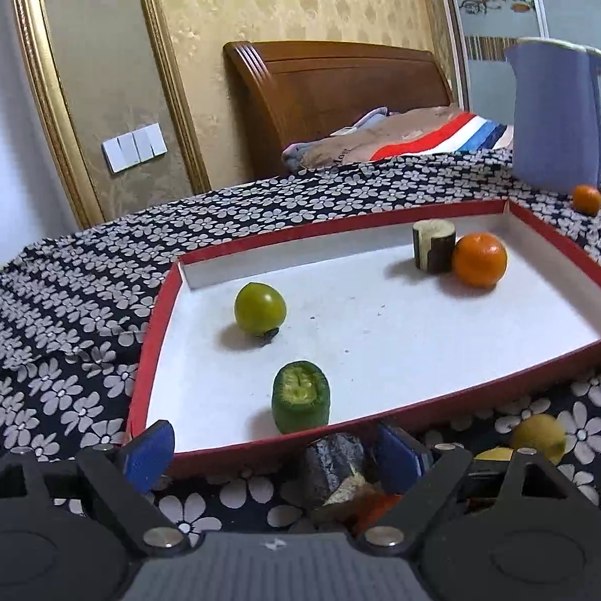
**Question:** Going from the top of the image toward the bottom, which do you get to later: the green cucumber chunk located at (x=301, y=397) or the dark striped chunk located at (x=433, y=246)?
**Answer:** the green cucumber chunk

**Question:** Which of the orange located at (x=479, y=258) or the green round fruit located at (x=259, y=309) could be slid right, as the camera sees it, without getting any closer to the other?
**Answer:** the orange

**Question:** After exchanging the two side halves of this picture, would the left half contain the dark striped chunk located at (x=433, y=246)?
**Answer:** yes

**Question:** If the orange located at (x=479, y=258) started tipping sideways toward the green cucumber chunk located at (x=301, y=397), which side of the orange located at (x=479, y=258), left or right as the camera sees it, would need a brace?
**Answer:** left

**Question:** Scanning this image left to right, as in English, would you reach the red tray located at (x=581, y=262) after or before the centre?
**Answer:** after

